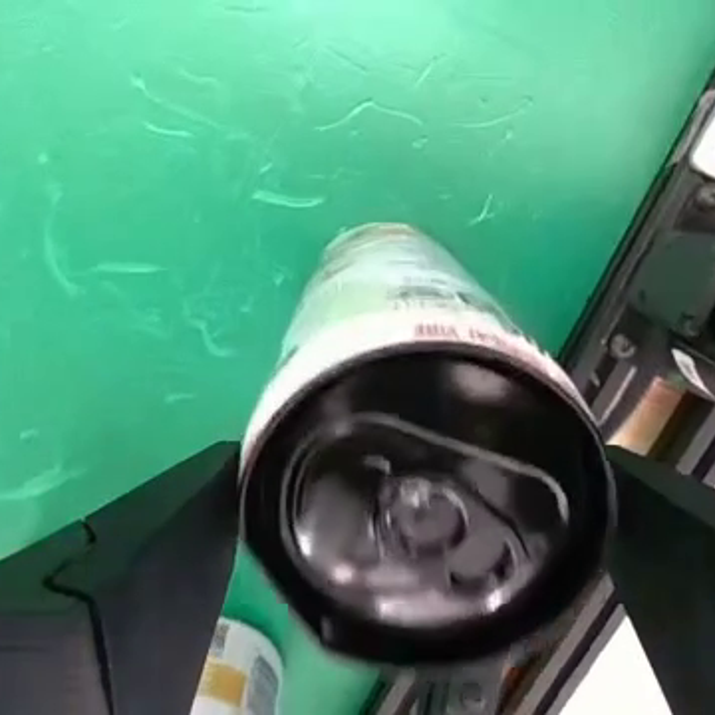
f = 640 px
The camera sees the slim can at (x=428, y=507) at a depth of 0.087 m.
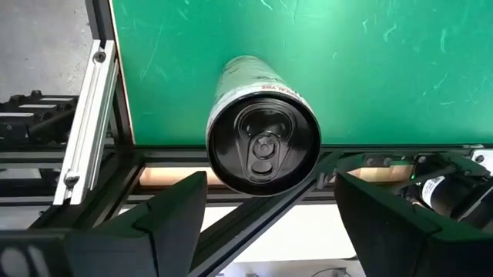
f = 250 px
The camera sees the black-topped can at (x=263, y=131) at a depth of 0.114 m.
